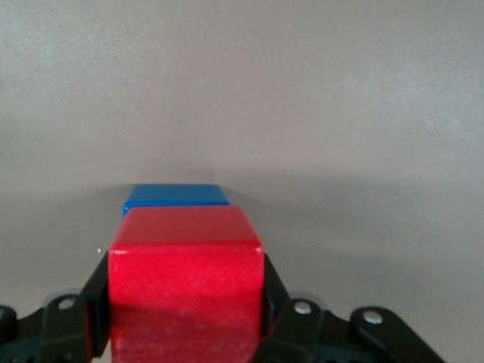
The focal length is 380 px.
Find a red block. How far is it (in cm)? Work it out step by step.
Pixel: (186, 264)
Endpoints: (109, 286), (262, 286)
Apparent size = 262 - 109 = 153 px
Real size: about 5.0 cm
Distance = focal length * real size / apparent size = 380 * 5.0 / 153 = 12.4 cm
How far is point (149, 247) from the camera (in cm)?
12.4
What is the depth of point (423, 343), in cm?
9.7
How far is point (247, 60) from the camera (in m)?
0.218
